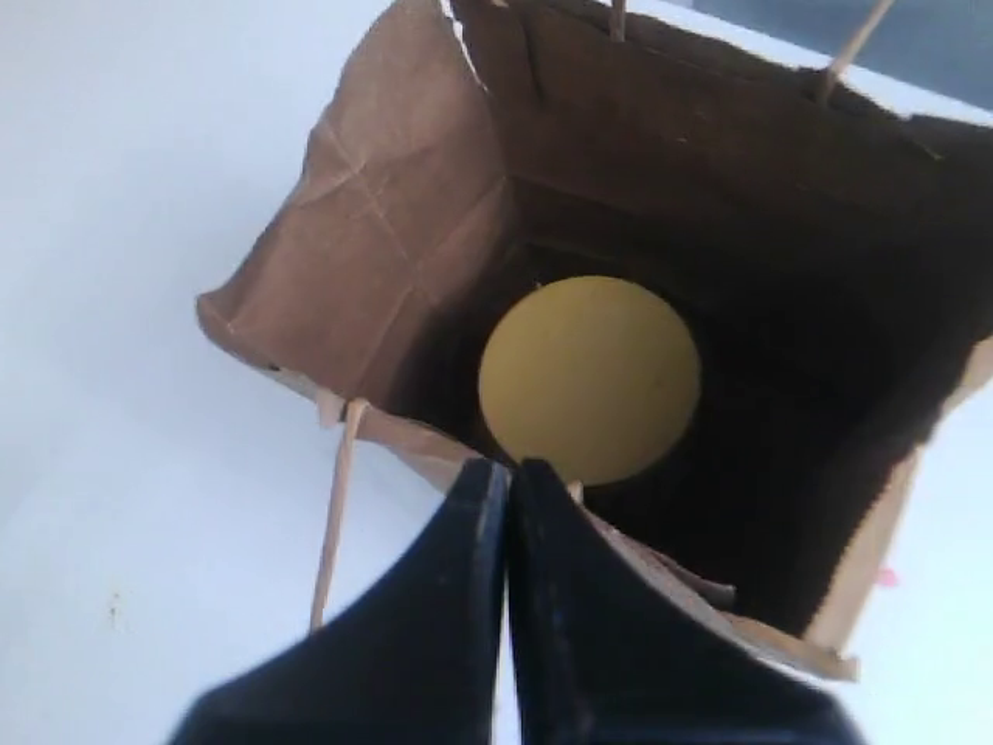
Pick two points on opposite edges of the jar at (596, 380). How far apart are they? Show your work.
True span ≈ 8.8 cm
Edges: (489, 337), (690, 419)
Span in pixels = √((690 - 489)² + (419 - 337)²) = 217 px
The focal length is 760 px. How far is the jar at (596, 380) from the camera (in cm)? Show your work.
Depth = focal length × true span / span in pixels = 760 × 8.8 / 217 = 30.8 cm
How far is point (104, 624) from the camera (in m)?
0.489
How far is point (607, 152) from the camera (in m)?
0.307
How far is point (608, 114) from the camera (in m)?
0.285
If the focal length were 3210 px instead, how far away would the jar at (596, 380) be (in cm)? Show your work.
Depth = focal length × true span / span in pixels = 3210 × 8.8 / 217 = 130.2 cm
